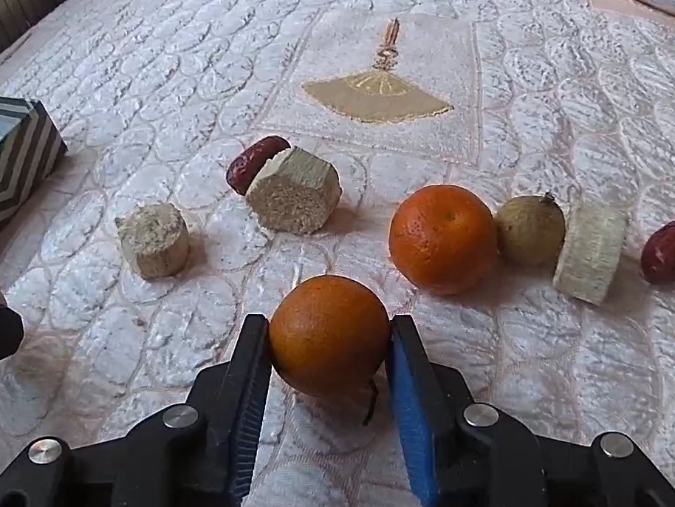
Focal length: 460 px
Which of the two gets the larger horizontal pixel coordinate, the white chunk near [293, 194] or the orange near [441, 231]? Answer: The orange.
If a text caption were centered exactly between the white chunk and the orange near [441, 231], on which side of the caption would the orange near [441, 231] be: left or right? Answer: Right.
